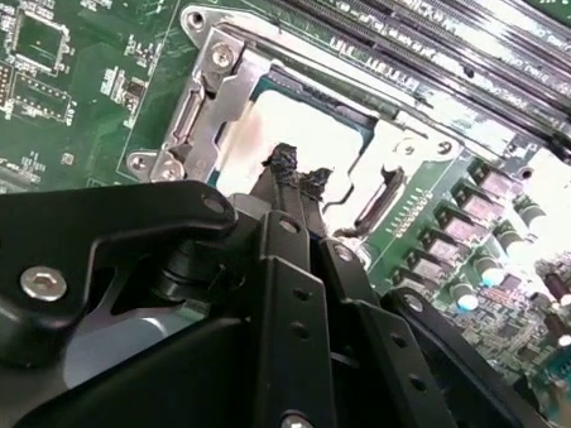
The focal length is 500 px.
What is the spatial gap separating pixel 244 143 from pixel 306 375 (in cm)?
11.1

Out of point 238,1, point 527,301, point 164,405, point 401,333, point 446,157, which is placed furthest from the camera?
point 527,301

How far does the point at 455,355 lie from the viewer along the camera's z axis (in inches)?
4.26

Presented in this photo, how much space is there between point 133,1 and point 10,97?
2.30 inches

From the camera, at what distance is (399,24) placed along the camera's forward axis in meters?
0.156

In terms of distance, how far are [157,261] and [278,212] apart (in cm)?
3.5

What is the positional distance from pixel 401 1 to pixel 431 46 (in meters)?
0.017

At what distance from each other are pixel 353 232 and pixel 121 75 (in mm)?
101

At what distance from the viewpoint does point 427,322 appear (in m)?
0.116

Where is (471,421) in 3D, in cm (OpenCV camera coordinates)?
(3.6, 4.1, 10.0)

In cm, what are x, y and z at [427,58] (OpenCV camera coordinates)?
(4.4, -4.9, 16.2)

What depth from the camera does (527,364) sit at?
0.231 meters

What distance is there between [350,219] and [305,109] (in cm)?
4.6

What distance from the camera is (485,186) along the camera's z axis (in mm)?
179

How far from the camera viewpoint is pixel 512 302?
213 millimetres

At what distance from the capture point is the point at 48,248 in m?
0.075

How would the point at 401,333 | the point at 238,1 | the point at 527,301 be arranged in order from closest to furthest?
1. the point at 401,333
2. the point at 238,1
3. the point at 527,301

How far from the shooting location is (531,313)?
216 mm

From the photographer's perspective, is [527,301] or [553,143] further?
[527,301]

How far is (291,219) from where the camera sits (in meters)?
0.130

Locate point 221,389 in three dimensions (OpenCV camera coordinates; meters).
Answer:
(-0.009, 0.026, 0.072)

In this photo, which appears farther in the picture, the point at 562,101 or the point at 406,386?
the point at 562,101
